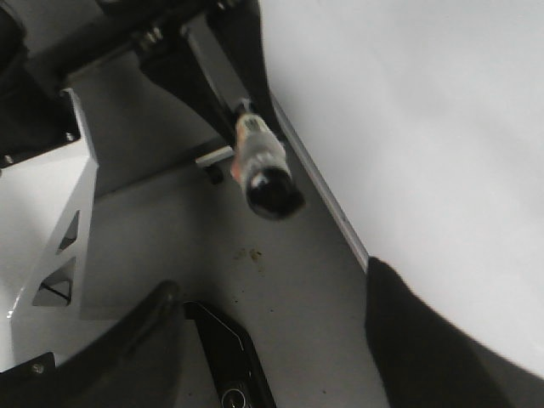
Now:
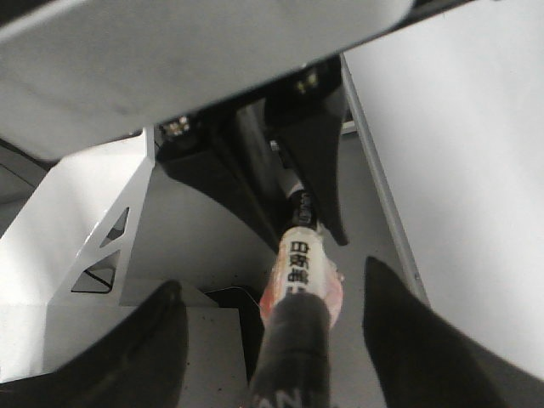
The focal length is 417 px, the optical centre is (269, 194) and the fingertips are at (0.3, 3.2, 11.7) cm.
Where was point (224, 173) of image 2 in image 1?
[190, 74]
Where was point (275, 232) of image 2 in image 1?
[231, 125]
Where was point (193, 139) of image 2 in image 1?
[166, 45]
